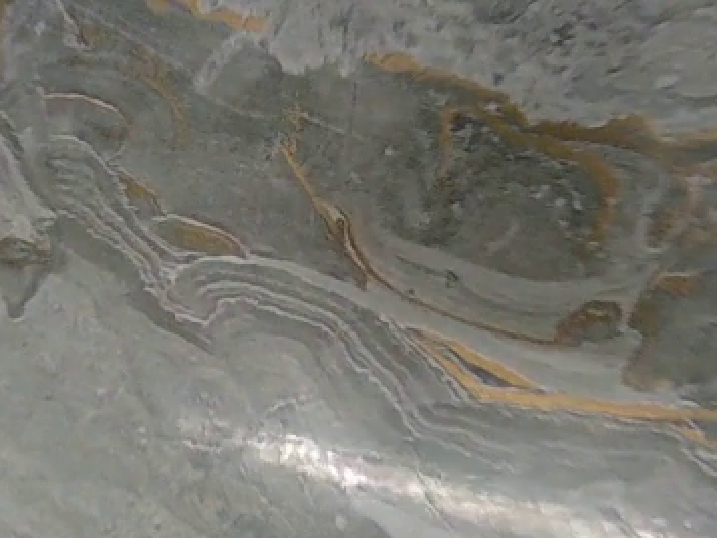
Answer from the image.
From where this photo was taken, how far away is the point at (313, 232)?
around 130 mm
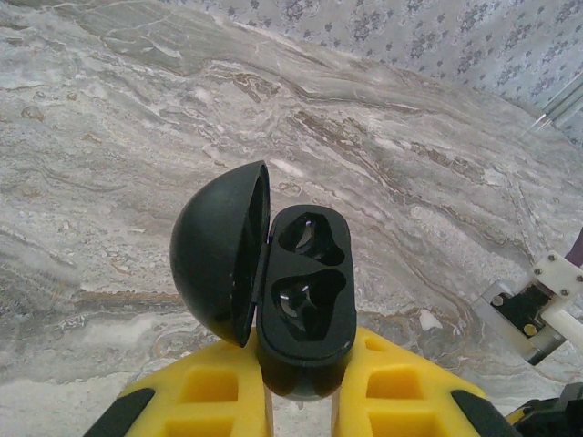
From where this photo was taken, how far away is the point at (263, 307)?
around 73 mm
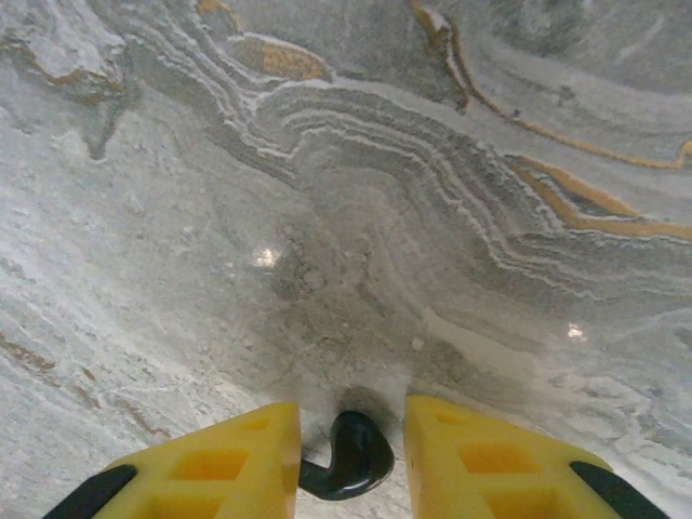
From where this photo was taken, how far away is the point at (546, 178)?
around 66 mm
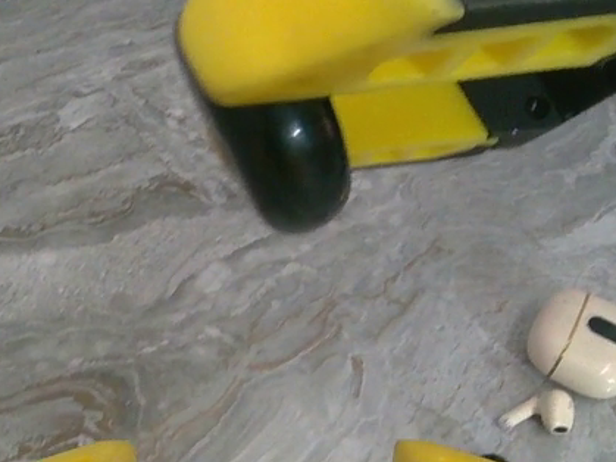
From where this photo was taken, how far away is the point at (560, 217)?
around 381 mm
